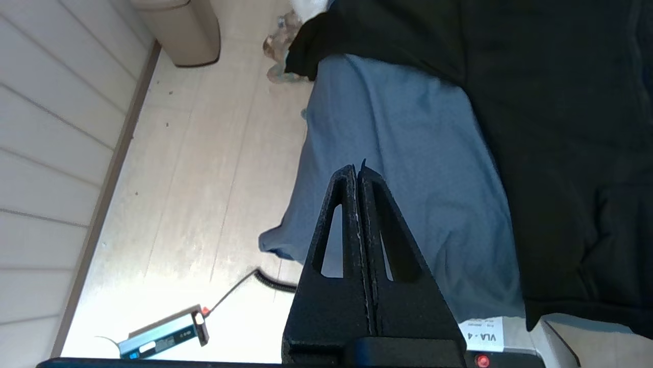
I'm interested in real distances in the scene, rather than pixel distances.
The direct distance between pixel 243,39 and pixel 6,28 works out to 686 mm.
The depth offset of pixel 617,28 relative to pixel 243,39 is -772 mm.
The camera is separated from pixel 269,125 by 1187 mm.
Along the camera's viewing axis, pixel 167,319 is 1047 mm out.
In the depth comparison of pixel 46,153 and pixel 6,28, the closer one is pixel 6,28.
